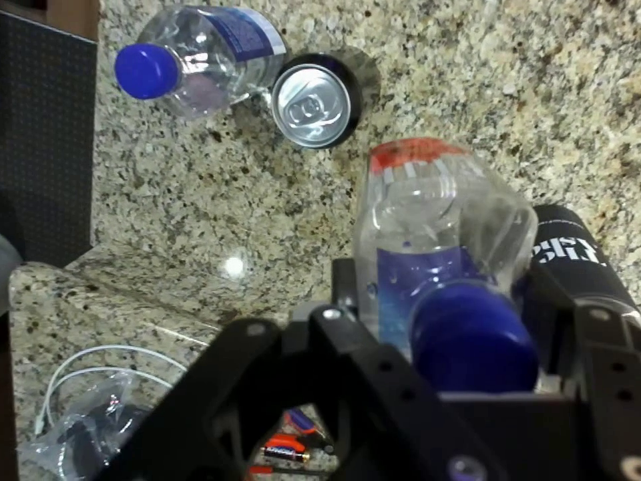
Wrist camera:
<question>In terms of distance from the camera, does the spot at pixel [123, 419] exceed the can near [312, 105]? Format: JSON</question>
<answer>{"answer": true}</answer>
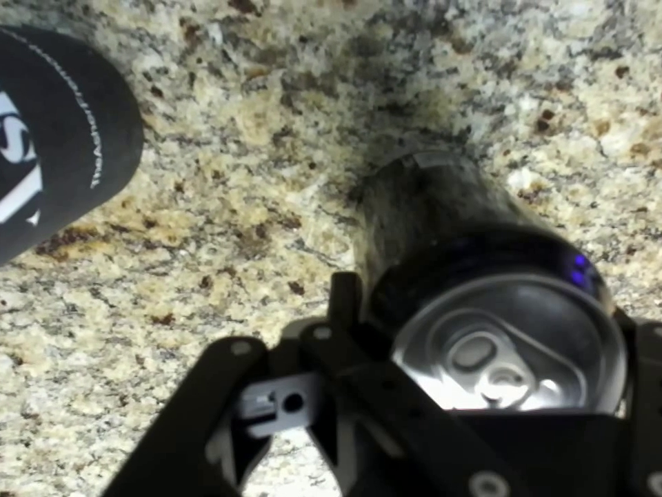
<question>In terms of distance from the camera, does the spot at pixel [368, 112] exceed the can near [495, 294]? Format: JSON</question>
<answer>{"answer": true}</answer>
